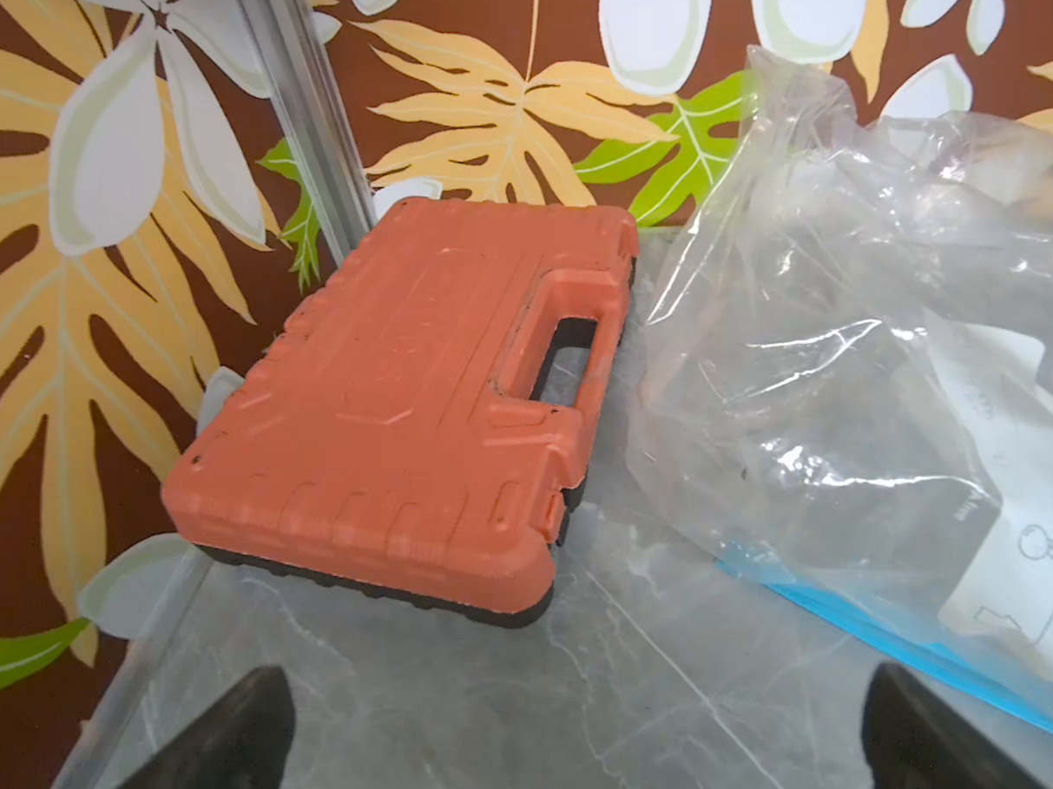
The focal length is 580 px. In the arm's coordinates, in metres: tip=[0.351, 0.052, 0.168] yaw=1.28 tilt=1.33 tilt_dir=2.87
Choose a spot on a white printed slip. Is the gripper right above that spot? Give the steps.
White printed slip: at (1043, 523)
Where the gripper would land: below the image
Offset right in the image ≈ 0.133 m
Offset up in the image ≈ 0.062 m
Image right, in the arm's axes = (cos(yaw), sin(yaw)) = (cos(1.28), sin(1.28)) = (0.287, 0.958)
Image up, in the arm's axes = (-sin(yaw), cos(yaw)) = (-0.958, 0.287)
Move = offset right × image right + offset up × image up = 0.133 × (0.287, 0.958) + 0.062 × (-0.958, 0.287) = (-0.021, 0.145) m
Target = tip + move = (0.351, 0.052) + (-0.021, 0.145) = (0.330, 0.197) m
Distance to move = √((-0.021)² + 0.145²) = 0.147 m
Lined up (within 0.02 m)? 0.147 ≥ 0.02, so no
